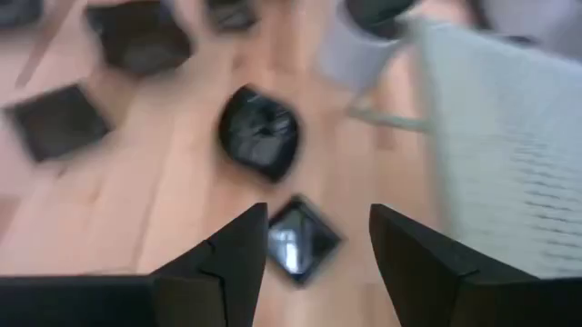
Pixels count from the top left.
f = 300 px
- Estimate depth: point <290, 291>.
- 25.6cm
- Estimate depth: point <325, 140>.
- 33.3cm
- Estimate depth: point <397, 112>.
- 38.1cm
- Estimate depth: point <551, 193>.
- 19.5cm
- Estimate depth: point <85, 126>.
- 26.1cm
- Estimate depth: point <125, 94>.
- 29.3cm
